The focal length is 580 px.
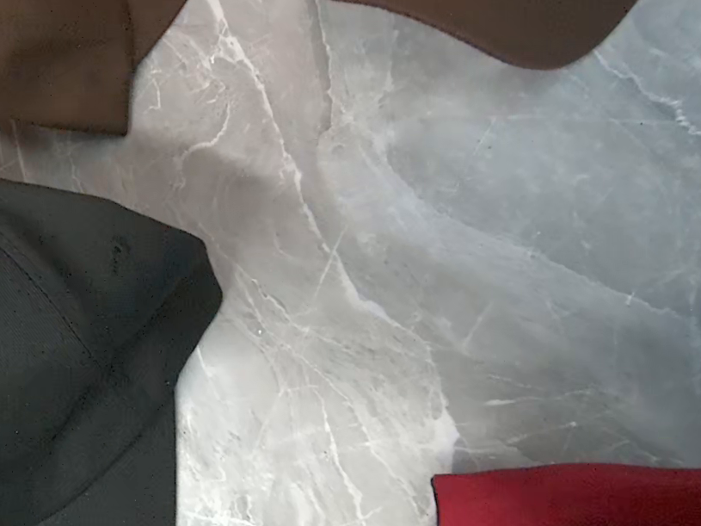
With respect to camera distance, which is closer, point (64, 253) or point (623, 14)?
point (64, 253)

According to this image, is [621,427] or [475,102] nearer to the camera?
[621,427]

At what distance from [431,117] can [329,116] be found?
47 millimetres

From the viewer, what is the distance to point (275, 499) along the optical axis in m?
0.255

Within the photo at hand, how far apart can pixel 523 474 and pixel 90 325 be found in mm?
171

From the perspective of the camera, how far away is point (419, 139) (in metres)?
0.319

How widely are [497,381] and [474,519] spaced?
0.204 ft

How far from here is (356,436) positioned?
0.883ft

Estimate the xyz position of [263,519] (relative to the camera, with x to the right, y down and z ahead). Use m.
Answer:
(-0.036, 0.106, 0.252)

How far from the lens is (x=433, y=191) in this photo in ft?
1.019

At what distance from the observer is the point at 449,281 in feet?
0.976

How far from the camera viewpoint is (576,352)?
0.292m

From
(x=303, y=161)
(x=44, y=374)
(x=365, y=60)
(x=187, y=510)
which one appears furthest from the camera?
(x=365, y=60)

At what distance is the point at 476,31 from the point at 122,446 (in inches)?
9.18

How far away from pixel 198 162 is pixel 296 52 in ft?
0.244

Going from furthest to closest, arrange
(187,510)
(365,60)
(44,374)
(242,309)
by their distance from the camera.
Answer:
(365,60) → (242,309) → (187,510) → (44,374)

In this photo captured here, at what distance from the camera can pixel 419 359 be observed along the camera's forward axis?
11.18 inches

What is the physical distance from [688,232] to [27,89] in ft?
0.998

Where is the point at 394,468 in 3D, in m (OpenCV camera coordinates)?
(0.018, 0.084, 0.267)

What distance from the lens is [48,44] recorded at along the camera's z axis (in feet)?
0.879

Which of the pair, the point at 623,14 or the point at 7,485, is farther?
the point at 623,14

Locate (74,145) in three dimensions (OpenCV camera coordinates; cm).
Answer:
(-14.8, -6.4, 30.2)

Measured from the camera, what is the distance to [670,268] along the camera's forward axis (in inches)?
12.14
